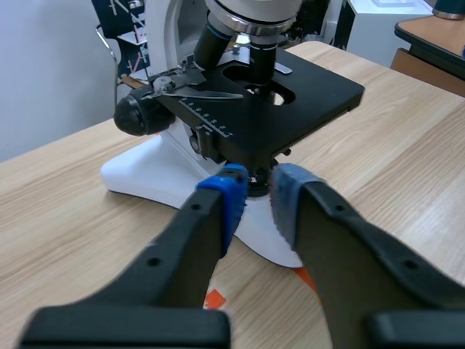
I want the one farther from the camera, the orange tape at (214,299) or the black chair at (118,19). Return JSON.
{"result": "black chair"}
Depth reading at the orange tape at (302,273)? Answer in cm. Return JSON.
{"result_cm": 32.4}
